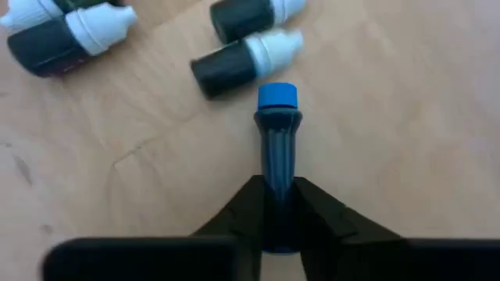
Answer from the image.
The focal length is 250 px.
If both were moved onto an empty tray, which would take up more of its surface, the small dropper bottle at (x=258, y=55) or the blue cap at (x=276, y=93)?
The small dropper bottle.
When grasped by the same hand, would the blue cap at (x=276, y=93) stick out less far from the fingers than the small dropper bottle at (x=258, y=55)?
Yes.
